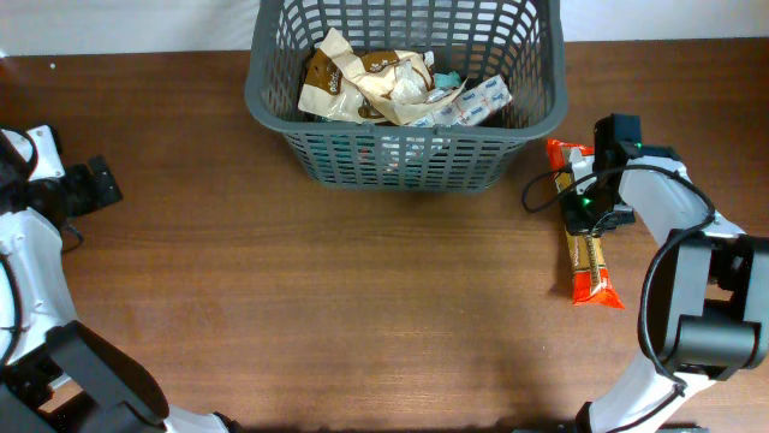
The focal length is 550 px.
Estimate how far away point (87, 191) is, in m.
0.728
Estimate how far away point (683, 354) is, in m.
0.499
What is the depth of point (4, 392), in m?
0.410
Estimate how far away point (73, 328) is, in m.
0.429
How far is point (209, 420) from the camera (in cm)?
66.6
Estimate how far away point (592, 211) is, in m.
0.808
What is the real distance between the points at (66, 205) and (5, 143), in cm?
9.9
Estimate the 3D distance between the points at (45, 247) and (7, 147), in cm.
17.4
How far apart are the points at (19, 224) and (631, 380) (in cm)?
64.4
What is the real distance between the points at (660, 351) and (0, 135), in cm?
72.9
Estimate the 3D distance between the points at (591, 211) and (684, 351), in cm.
34.2
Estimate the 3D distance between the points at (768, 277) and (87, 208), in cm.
78.0
